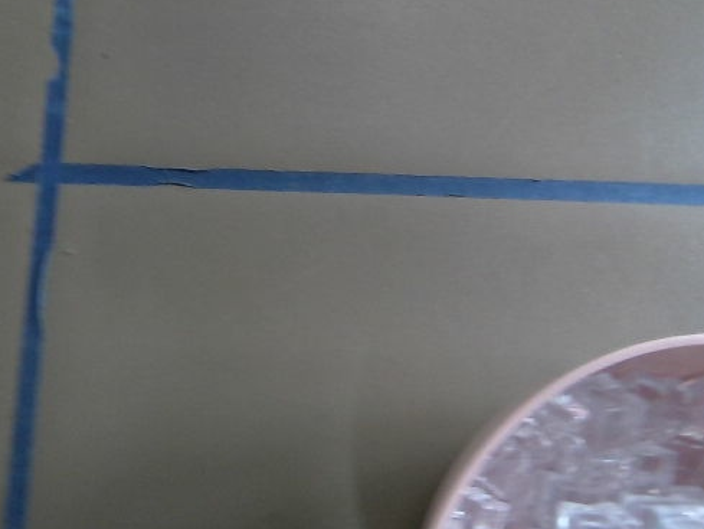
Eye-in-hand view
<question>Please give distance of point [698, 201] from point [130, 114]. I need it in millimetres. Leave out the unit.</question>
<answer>278</answer>
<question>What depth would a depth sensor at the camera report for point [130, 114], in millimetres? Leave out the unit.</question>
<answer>316</answer>
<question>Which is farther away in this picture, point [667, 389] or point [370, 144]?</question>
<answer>point [370, 144]</answer>
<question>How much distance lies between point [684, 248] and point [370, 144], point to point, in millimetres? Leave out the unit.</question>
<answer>160</answer>
